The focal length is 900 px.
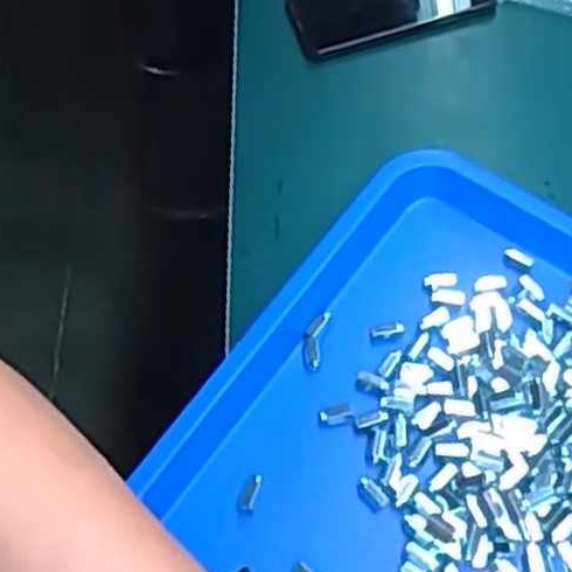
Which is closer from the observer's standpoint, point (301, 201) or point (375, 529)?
point (375, 529)

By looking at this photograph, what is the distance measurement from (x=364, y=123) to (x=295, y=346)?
193 millimetres

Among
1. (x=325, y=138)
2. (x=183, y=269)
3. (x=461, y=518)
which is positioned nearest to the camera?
(x=461, y=518)

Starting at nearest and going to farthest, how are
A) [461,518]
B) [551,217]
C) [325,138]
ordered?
[461,518], [551,217], [325,138]

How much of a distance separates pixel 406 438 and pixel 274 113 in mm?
274

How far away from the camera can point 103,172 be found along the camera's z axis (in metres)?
1.468

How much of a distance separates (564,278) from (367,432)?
0.177 metres

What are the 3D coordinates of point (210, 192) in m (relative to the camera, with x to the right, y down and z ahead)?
(-0.126, -0.161, 1.526)

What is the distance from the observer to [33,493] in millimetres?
337

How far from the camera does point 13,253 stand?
1.486m

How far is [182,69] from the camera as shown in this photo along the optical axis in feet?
4.077

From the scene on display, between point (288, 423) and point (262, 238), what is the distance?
14.2 centimetres

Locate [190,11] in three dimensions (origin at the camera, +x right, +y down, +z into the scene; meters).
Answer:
(-0.119, -0.345, 1.111)

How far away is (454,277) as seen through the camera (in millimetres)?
630

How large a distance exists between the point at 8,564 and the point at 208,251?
1213 mm

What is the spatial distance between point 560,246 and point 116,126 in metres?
0.911

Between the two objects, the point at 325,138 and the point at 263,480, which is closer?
the point at 263,480

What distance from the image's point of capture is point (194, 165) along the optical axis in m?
1.448

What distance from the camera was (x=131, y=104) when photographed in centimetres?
133.7

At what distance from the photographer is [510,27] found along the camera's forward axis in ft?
2.417

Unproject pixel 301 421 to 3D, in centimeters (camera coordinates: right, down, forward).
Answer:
(1.1, 8.9, 60.0)

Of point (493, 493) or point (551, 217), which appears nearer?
point (493, 493)

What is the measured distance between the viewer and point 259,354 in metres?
0.606
